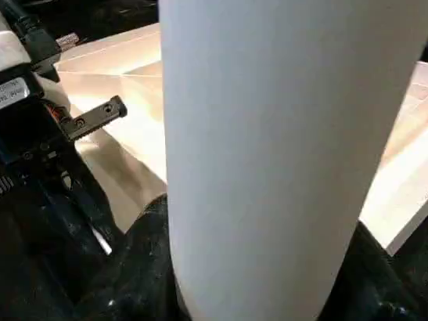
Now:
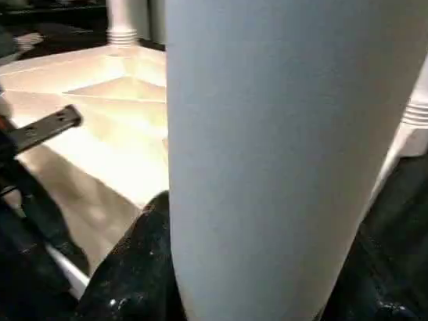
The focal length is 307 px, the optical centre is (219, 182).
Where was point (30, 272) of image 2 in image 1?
[76, 252]
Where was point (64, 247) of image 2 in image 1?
[107, 233]
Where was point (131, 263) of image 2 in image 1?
on the gripper
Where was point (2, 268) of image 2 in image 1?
[54, 247]
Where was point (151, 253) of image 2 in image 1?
on the gripper
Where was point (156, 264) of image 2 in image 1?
on the gripper
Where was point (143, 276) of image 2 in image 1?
on the gripper
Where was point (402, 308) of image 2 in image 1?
on the gripper
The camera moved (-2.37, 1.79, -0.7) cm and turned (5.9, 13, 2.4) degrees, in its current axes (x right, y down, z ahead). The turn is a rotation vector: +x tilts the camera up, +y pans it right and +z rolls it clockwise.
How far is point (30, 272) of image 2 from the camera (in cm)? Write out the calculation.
Same point in image 1: (76, 252)
Lens distortion: small
Corrected for the turn = (76, 252) rotated by (-5.9, -13, -2.4) degrees = (-23, 309)
Disparity in x = -23 - 30 = -53 px
Pixels from centre = -23 - 219 = -242 px
Depth = (focal length * move right - pixels from centre * move ahead) / disparity = (307 * (-2.37) - (-242) * (-0.7)) / (-53) = (-727.59 - 169.4) / (-53) = -896.99 / (-53) = 16.9 cm
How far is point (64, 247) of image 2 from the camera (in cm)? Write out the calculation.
Same point in image 1: (107, 233)
Lens distortion: small
Corrected for the turn = (107, 233) rotated by (-5.9, -13, -2.4) degrees = (18, 282)
Disparity in x = 18 - 64 = -46 px
Pixels from centre = 18 - 219 = -201 px
Depth = (focal length * move right - pixels from centre * move ahead) / disparity = (307 * (-2.37) - (-201) * (-0.7)) / (-46) = (-727.59 - 140.7) / (-46) = -868.29 / (-46) = 18.9 cm
